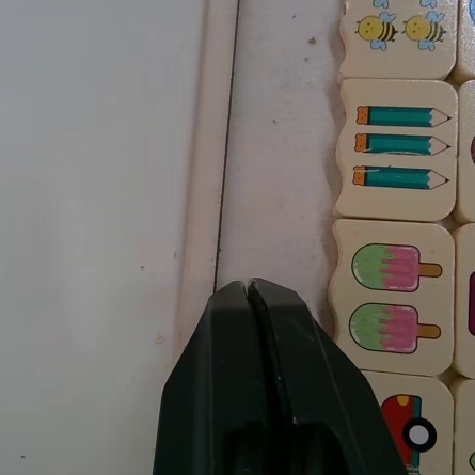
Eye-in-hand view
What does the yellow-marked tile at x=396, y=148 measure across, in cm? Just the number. 2.8
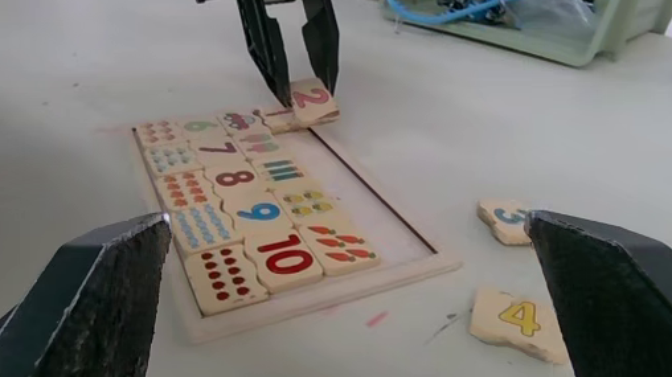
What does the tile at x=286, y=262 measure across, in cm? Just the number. 2.6
